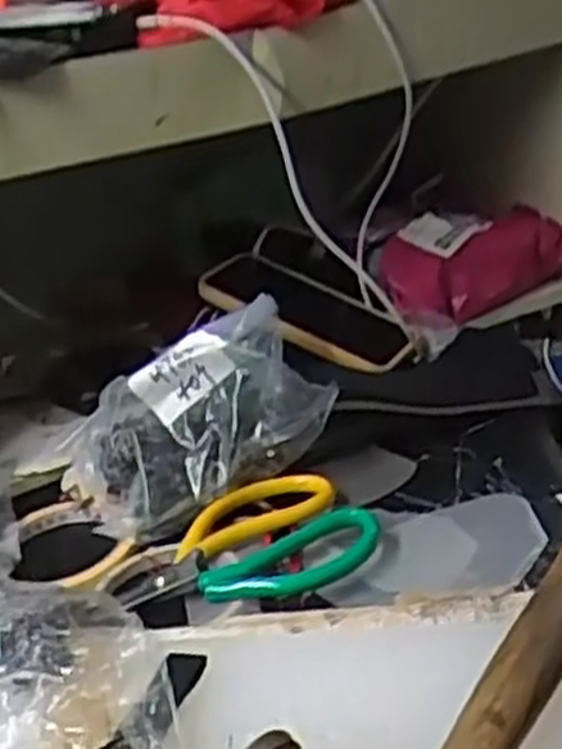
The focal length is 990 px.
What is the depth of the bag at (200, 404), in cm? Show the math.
Endpoints: (99, 531), (335, 385)
True span ≈ 17.7 cm
Span in pixels = √((335 - 99)² + (531 - 385)²) = 278 px
Distance = focal length × true span / span in pixels = 990 × 17.7 / 278 = 63.0 cm
